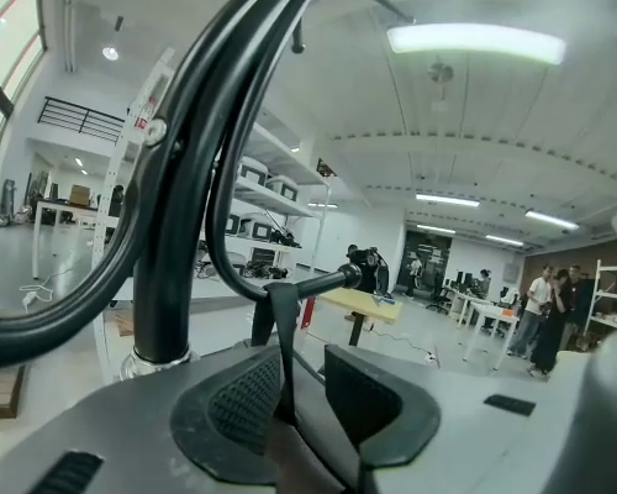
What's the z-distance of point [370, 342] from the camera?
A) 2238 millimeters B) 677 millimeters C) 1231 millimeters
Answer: A
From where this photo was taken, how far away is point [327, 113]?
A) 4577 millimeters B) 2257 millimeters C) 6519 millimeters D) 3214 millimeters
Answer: B
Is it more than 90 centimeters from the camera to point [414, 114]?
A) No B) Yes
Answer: B
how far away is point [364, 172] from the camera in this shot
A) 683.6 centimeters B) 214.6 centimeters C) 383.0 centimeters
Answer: C
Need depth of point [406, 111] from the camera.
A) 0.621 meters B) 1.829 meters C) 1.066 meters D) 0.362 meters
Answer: B
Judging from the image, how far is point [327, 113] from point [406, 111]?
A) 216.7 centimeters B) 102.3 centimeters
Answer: B
